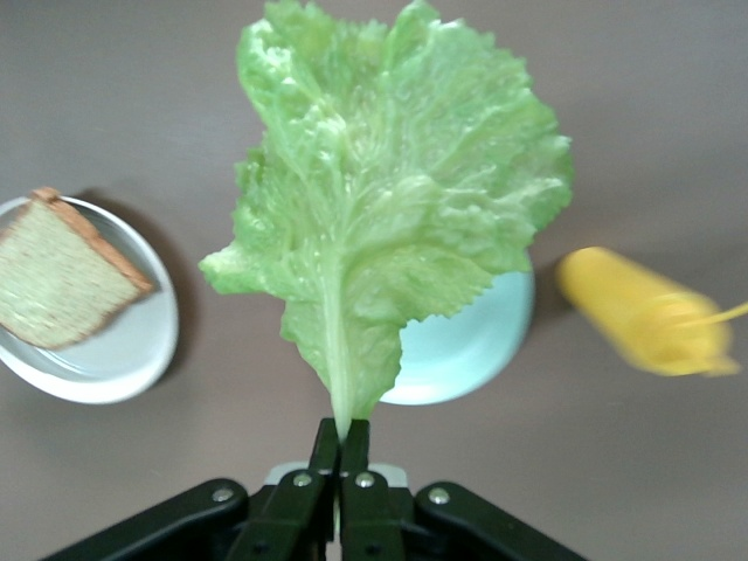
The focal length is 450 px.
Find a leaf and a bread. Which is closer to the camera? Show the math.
Leaf: at (385, 210), depth ≈ 14.7 cm
Bread: at (59, 275), depth ≈ 38.8 cm
Depths: 14.7 < 38.8
Closer to the camera: leaf
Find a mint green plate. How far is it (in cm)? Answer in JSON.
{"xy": [462, 350], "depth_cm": 40.3}
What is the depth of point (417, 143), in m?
0.147
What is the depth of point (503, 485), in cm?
45.0
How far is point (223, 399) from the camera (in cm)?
45.2
